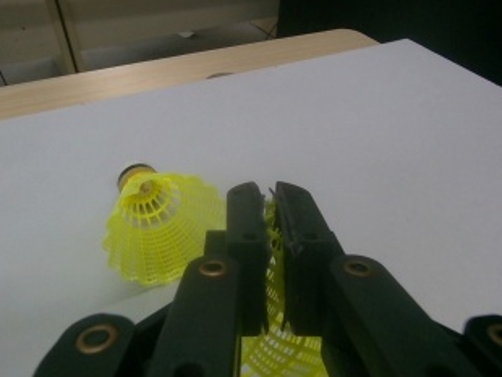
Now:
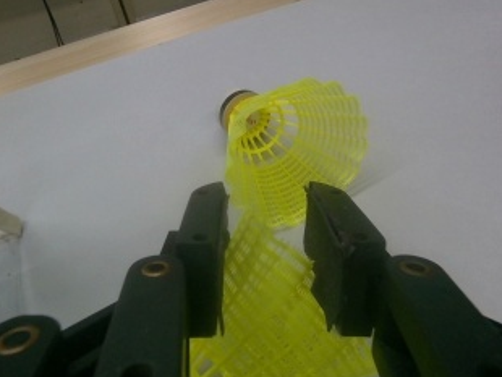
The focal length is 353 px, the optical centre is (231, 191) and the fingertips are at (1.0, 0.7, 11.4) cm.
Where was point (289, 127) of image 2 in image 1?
[174, 198]
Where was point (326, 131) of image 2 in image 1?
[200, 206]
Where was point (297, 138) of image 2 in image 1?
[179, 208]
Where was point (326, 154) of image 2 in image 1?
[200, 224]
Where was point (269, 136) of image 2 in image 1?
[159, 204]
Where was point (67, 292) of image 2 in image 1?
out of view
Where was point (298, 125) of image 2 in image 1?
[181, 198]
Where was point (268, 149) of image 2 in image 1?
[156, 215]
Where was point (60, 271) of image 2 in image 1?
out of view
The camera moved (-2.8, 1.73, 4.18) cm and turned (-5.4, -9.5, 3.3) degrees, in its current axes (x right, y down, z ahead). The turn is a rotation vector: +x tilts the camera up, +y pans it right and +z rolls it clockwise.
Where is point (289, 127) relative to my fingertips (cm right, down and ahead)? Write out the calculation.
In image 1: (174, 198)
Lens distortion: small
With the camera's turn undone = (174, 198) rotated by (5.4, 9.5, -3.3) degrees = (233, 166)
Parallax in x = 233 - 289 = -56 px
Pixels from centre = 233 - 231 = 2 px
Depth = (focal length * move right - pixels from centre * move ahead) / parallax = (353 * (-2.8) - 2 * 4.18) / (-56) = (-988.4 - 8.36) / (-56) = -996.76 / (-56) = 17.8 cm
Right of the camera = (x - centre x) * depth / focal length = (289 - 231) * 17.8 / 353 = 2.9 cm
Down from the camera = (y - centre y) * depth / focal length = (127 - 191) * 17.8 / 353 = -3.2 cm
Offset = (right, down, depth) - fingertips = (2.9, -3.2, 17.8) - (1.0, 0.7, 11.4) = (1.9, -3.9, 6.4) cm
Is that point where the fingertips would close? no
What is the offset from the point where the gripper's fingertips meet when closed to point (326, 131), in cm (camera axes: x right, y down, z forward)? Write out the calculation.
In image 1: (200, 206)
Lens distortion: small
With the camera's turn undone = (200, 206) rotated by (5.4, 9.5, -3.3) degrees = (259, 173)
Parallax in x = 259 - 326 = -67 px
Pixels from centre = 259 - 231 = 28 px
Depth = (focal length * move right - pixels from centre * move ahead) / parallax = (353 * (-2.8) - 28 * 4.18) / (-67) = (-988.4 - 117.04) / (-67) = -1105.44 / (-67) = 16.5 cm
Right of the camera = (x - centre x) * depth / focal length = (326 - 231) * 16.5 / 353 = 4.4 cm
Down from the camera = (y - centre y) * depth / focal length = (131 - 191) * 16.5 / 353 = -2.8 cm
Offset = (right, down, depth) - fingertips = (4.4, -2.8, 16.5) - (1.0, 0.7, 11.4) = (3.4, -3.5, 5.1) cm
Is that point where the fingertips would close? no
